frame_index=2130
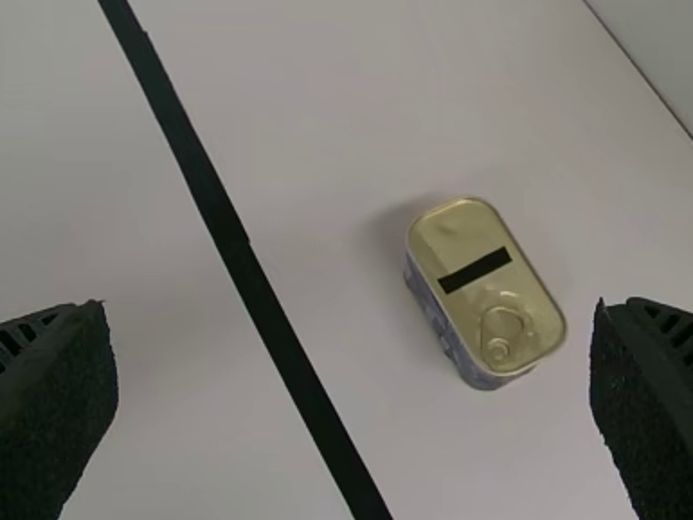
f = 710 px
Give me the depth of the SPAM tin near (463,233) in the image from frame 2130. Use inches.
roughly 15.2 inches
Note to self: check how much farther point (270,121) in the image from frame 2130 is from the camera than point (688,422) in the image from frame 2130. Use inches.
roughly 15.4 inches
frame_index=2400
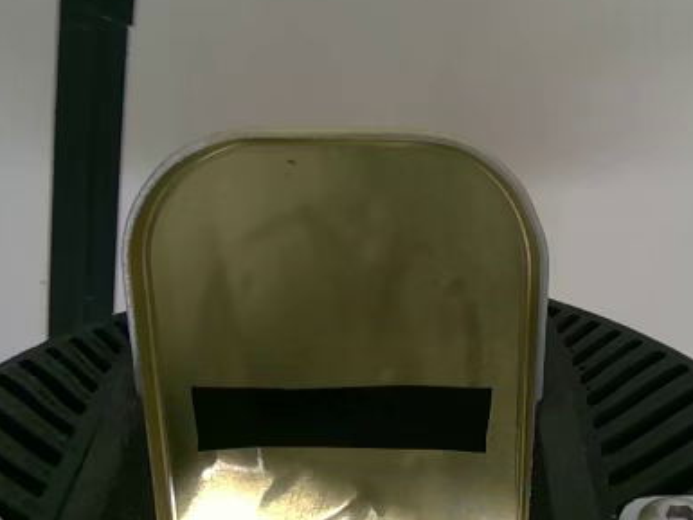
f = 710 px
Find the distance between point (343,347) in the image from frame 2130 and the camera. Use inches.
roughly 16.0 inches
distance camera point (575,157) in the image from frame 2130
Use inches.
roughly 18.3 inches
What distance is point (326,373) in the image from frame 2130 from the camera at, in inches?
roughly 15.8 inches
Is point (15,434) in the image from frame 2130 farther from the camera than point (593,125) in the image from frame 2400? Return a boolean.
false
